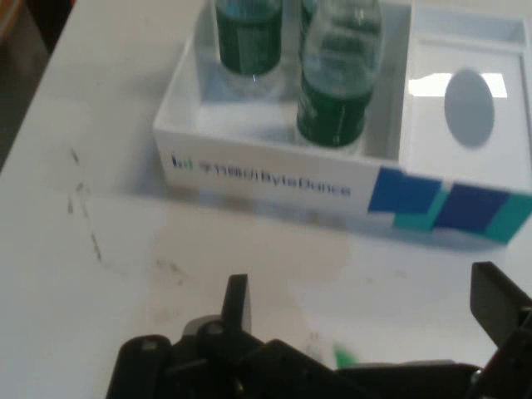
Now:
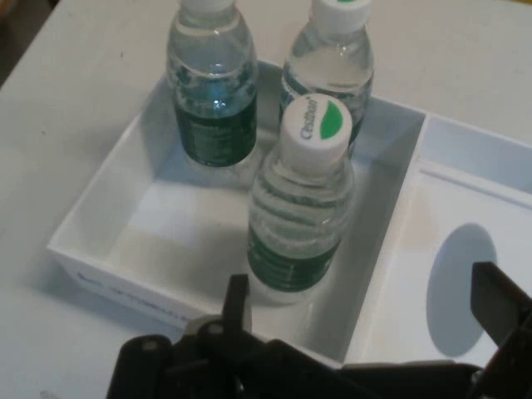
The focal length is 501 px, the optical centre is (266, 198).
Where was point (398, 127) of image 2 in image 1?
[391, 26]
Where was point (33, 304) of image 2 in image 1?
[130, 202]
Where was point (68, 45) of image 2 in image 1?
[100, 20]
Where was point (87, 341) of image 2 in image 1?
[182, 220]
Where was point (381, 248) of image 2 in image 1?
[405, 92]
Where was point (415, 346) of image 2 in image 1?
[446, 148]
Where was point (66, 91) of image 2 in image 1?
[109, 53]
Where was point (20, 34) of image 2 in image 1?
[20, 54]
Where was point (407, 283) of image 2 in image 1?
[430, 112]
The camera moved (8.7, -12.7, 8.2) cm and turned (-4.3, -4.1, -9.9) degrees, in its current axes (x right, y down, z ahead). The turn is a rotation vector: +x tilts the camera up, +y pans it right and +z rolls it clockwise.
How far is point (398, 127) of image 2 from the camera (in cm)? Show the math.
In image 1: (391, 26)
Lens distortion: small
With the camera's turn undone = (391, 26) rotated by (4.3, 4.1, 9.9) degrees = (467, 7)
Disparity in y = 7 − 127 = -120 px
Pixels from centre = 7 − 198 = -191 px
Depth = (focal length × move down − pixels from centre × move ahead) / disparity = (501 × (-12.7) − (-191) × 8.2) / (-120) = (-6362.7 − (-1566.2)) / (-120) = -4796.5 / (-120) = 40.0 cm
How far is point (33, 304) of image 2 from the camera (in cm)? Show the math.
In image 1: (130, 202)
Lens distortion: small
With the camera's turn undone = (130, 202) rotated by (4.3, 4.1, 9.9) degrees = (172, 145)
Disparity in y = 145 − 304 = -159 px
Pixels from centre = 145 − 198 = -53 px
Depth = (focal length × move down − pixels from centre × move ahead) / disparity = (501 × (-12.7) − (-53) × 8.2) / (-159) = (-6362.7 − (-434.6)) / (-159) = -5928.1 / (-159) = 37.3 cm
